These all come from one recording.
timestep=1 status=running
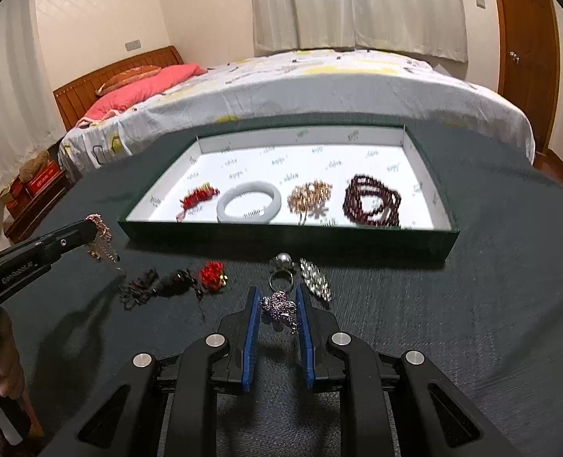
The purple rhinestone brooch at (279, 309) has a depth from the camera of 0.114m.
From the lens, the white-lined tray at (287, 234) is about 0.178m away.
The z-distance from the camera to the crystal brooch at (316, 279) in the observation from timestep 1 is 0.167m.
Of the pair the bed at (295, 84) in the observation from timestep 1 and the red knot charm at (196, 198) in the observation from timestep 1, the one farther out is the bed.
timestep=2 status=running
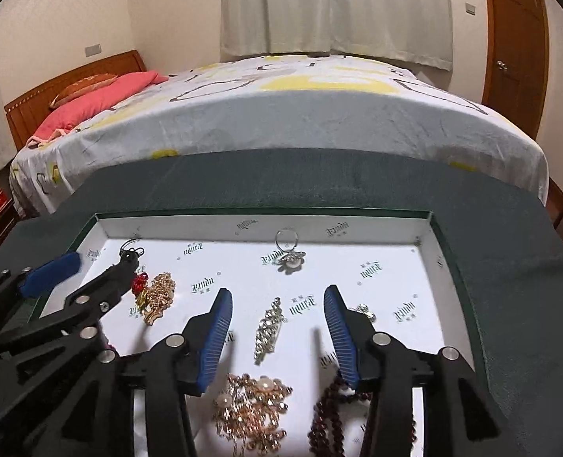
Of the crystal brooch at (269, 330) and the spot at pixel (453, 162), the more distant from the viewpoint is the spot at pixel (453, 162).
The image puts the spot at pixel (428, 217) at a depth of 0.164m.
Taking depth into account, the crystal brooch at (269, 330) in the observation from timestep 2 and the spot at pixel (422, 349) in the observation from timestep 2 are 0.101m apart.
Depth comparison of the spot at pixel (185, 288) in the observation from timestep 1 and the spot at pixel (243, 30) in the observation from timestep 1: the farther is the spot at pixel (243, 30) in the observation from timestep 1.
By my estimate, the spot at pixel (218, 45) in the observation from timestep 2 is 1.397m from the camera.
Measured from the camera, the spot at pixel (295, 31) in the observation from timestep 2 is 1.202m away.
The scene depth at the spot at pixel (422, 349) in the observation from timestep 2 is 0.121m.
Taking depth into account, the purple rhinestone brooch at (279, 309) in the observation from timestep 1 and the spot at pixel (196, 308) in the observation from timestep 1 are 0.092m apart.
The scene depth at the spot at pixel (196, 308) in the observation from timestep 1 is 0.174m.
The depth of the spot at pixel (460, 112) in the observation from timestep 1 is 0.392m.
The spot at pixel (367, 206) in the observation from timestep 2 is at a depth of 0.249m.
